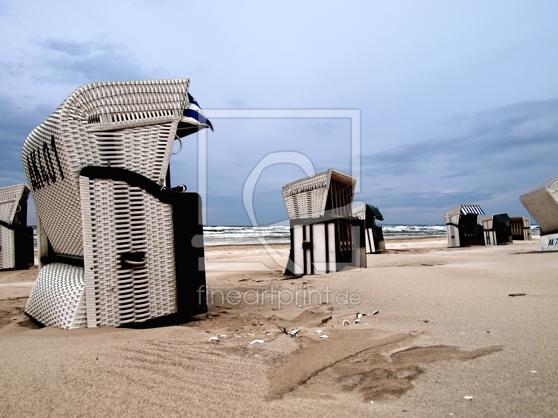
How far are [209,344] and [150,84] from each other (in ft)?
7.25

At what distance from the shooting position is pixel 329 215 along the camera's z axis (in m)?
6.48

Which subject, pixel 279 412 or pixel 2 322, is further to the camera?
pixel 2 322

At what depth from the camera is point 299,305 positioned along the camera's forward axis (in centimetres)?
384

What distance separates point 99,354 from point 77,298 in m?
0.92

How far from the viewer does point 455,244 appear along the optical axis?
1471cm

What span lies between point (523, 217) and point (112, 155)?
24239 mm

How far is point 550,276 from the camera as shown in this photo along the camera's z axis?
3818mm

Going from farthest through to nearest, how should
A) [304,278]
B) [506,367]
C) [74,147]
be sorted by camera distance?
[304,278]
[74,147]
[506,367]

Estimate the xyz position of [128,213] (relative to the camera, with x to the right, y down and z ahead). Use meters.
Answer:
(-1.26, 0.04, 2.74)

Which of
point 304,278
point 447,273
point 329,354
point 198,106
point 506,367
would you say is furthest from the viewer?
point 304,278

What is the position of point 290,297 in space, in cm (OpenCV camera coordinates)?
(15, 117, 434)

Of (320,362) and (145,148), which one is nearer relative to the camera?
(320,362)

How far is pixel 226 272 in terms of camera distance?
7965mm

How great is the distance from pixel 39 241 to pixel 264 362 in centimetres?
315

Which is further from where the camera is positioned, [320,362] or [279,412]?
[320,362]

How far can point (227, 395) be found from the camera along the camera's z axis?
1.47 meters

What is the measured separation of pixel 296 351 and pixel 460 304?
1.81 meters

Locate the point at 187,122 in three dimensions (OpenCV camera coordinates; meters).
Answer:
(-0.85, -0.81, 3.04)

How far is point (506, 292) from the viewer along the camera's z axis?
3.29 metres

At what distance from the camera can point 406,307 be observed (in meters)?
3.26

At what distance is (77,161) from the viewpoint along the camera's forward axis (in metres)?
2.64

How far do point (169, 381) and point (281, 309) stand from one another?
222 centimetres
